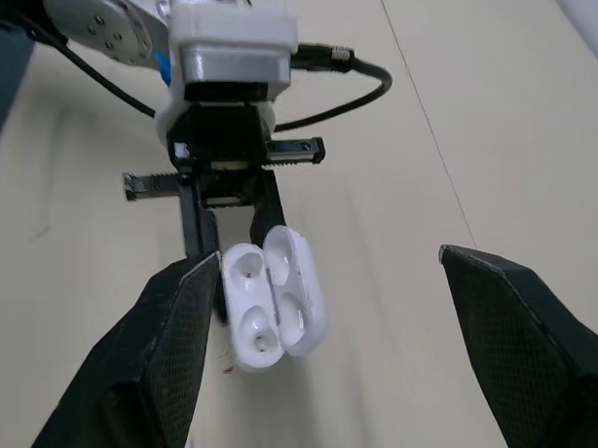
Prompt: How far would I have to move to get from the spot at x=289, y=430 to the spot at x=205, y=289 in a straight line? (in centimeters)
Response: About 18.0cm, straight-line.

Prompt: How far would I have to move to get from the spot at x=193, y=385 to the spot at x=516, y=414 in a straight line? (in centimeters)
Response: About 6.3cm, straight-line.

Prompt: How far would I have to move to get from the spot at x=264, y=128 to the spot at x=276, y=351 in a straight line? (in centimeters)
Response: About 10.3cm, straight-line.

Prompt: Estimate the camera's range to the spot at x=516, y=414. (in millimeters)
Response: It's about 69mm away.

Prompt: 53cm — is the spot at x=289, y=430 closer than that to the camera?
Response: yep

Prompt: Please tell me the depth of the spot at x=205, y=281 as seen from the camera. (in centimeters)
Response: Depth: 9.1cm.

